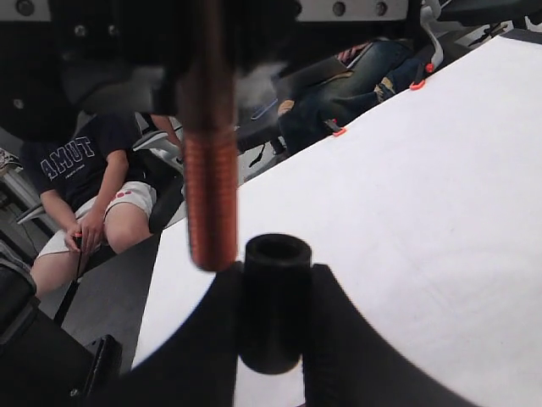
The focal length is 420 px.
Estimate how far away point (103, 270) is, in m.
0.687
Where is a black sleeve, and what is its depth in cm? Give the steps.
Location: (273, 300)
Edges: (264, 373), (285, 234)
Apparent size = sqrt((285 - 264)**2 + (373 - 234)**2) = 141 px
True size ~ 3.8 cm
Depth = focal length * true size / apparent size = 420 * 3.8 / 141 = 11.3 cm
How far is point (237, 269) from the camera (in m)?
0.121
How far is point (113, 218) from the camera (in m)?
1.408
